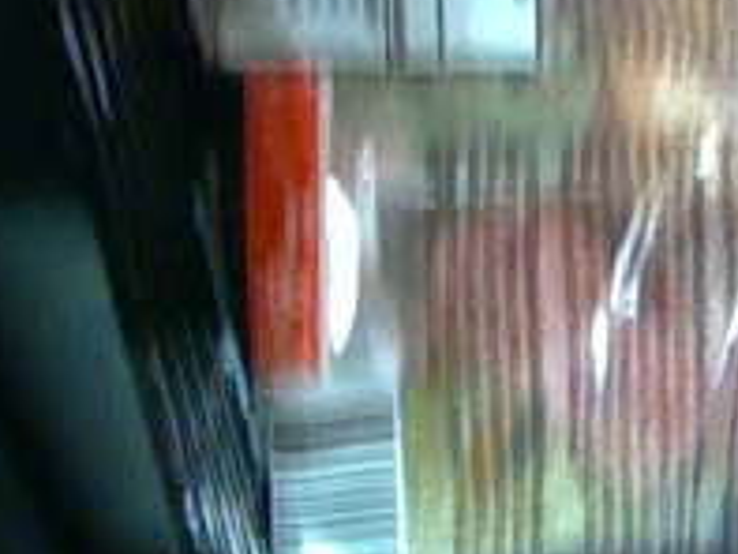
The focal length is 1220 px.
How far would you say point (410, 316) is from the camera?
123 millimetres

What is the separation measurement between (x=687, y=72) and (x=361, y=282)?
41 mm

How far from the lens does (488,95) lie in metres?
0.122

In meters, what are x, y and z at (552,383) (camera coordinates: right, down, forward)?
(0.019, 0.011, 0.127)

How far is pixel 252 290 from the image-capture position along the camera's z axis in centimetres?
12.1

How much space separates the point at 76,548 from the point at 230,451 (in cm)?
2.5

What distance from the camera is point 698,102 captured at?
0.416 ft

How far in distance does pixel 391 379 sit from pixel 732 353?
39mm

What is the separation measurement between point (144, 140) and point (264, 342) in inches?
0.93

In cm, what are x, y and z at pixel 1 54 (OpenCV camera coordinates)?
(-3.8, -2.3, 12.9)

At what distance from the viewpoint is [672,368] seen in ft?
0.428

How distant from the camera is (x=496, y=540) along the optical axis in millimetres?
129

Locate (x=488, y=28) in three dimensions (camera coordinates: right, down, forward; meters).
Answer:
(0.012, -0.025, 0.121)

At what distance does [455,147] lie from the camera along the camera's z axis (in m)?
0.122

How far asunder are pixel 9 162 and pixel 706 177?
0.074 metres

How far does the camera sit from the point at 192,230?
124mm

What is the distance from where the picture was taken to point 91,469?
0.138 m
